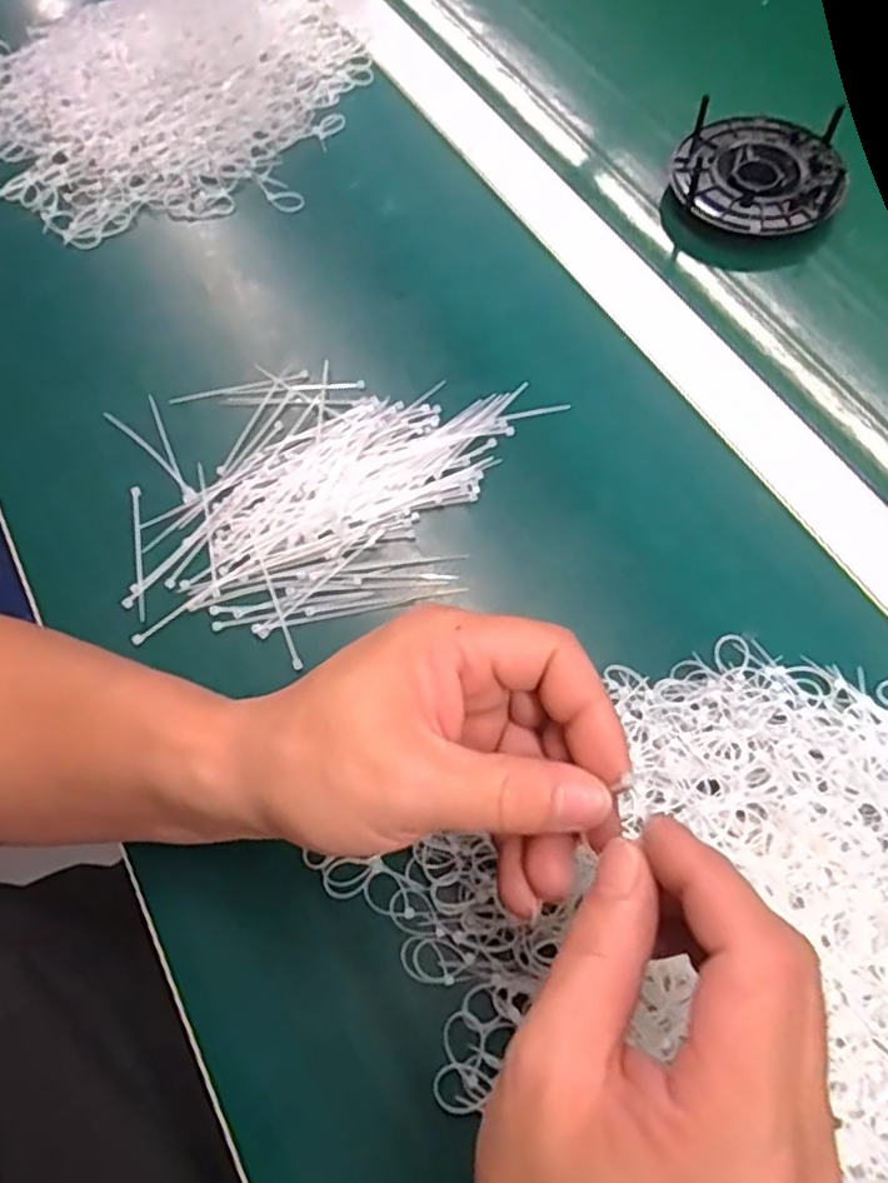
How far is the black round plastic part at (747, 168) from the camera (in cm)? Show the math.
Edge pixels: (668, 176), (848, 176)
Real size ≈ 11.0 cm
Apparent size = 848 - 668 = 180 px
Focal length ≈ 760 px
Depth = focal length * real size / apparent size = 760 * 11.0 / 180 = 46.4 cm
